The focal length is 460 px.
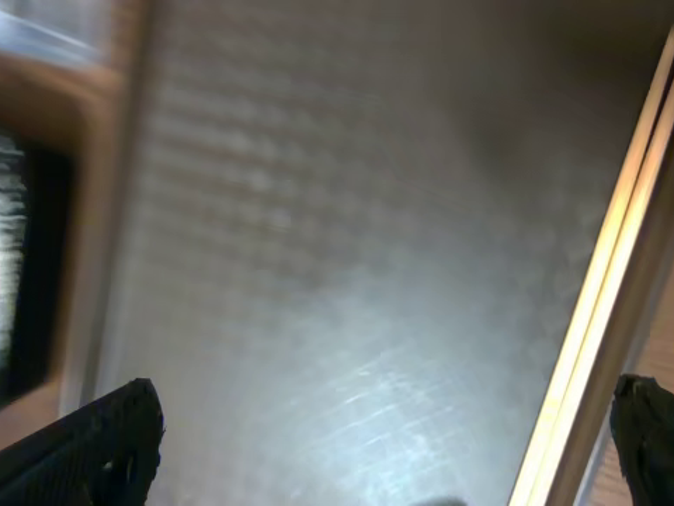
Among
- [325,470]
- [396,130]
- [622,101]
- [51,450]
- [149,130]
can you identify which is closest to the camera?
[51,450]

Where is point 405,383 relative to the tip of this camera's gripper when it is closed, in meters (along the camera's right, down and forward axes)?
(0.028, 0.034, 0.145)

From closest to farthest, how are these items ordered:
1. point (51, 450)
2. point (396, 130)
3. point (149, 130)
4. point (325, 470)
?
point (51, 450)
point (396, 130)
point (325, 470)
point (149, 130)

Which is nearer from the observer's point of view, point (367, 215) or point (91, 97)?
point (367, 215)

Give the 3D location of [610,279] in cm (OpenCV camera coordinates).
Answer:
(12.6, 1.2, 19.9)

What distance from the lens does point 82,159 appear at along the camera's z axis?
1.010 ft

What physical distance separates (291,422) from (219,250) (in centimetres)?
10.8

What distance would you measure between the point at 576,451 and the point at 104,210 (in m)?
0.31

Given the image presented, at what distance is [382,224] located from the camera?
0.24 metres

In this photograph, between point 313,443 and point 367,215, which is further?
point 313,443

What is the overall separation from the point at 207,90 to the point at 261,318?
0.14 meters

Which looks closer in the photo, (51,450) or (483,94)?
(51,450)

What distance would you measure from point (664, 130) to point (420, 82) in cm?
11.3

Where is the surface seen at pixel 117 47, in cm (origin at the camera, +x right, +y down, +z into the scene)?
(-13.4, -12.7, 29.0)

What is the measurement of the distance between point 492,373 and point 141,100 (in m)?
0.26

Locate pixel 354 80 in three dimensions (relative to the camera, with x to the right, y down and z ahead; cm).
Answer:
(1.0, -9.0, 23.7)

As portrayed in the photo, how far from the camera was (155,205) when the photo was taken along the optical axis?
29.0 cm

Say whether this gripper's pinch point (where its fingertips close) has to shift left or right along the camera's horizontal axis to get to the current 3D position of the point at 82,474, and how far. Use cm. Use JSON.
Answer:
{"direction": "left", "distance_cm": 5.0}

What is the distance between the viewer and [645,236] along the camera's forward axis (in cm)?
19.3

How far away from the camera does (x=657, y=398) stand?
0.07 meters

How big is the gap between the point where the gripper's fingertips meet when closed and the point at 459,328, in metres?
0.14

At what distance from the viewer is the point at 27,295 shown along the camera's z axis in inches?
12.09

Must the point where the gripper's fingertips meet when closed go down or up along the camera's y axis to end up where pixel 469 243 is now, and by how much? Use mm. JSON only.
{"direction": "up", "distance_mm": 39}

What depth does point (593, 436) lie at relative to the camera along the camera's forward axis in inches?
8.14

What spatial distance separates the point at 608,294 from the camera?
199 millimetres

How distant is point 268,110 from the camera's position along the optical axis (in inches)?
10.11

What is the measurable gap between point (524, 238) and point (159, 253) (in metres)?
0.21
